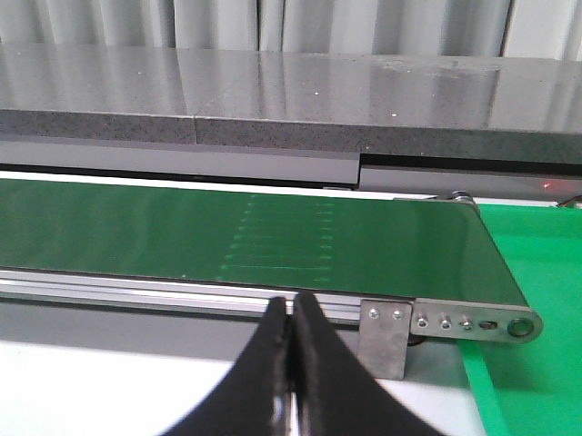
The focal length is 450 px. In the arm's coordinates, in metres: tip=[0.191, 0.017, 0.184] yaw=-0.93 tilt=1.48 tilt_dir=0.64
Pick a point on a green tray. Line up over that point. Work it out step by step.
Green tray: pixel (531, 382)
Going straight down, the gripper lands: below the image
Offset right in the image: about 0.169 m
Offset up in the image: about 0.145 m
Image right, in the arm's axes = (cos(yaw), sin(yaw)) = (cos(-0.93), sin(-0.93)) = (0.598, -0.802)
Image up, in the arm's axes = (-sin(yaw), cos(yaw)) = (0.802, 0.598)
Move = offset right * image right + offset up * image up = 0.169 * (0.598, -0.802) + 0.145 * (0.802, 0.598) = (0.217, -0.049) m
New position = tip + move = (0.191, 0.017) + (0.217, -0.049) = (0.408, -0.032) m
Length of the move = sqrt(0.217^2 + (-0.049)^2) = 0.222 m
Lined up already (within 0.02 m)? 0.222 >= 0.02, so no
